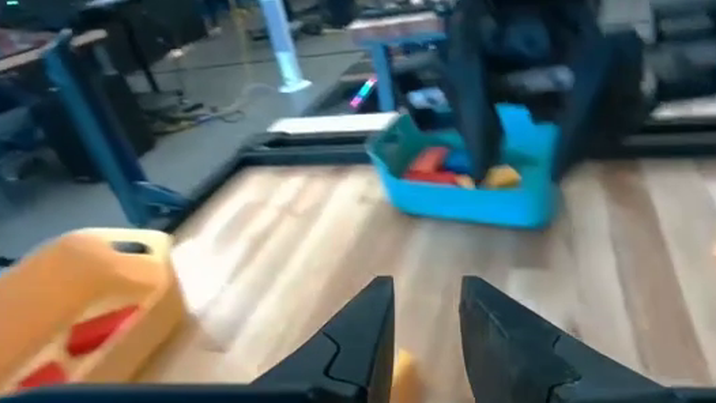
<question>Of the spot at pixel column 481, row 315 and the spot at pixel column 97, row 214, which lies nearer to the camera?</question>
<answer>The spot at pixel column 481, row 315</answer>
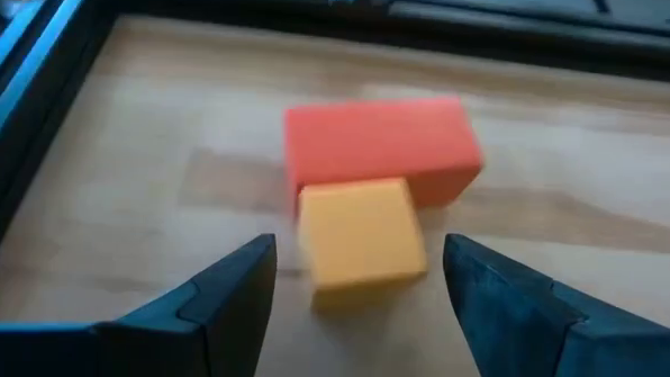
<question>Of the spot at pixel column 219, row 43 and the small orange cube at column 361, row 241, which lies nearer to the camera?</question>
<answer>The small orange cube at column 361, row 241</answer>
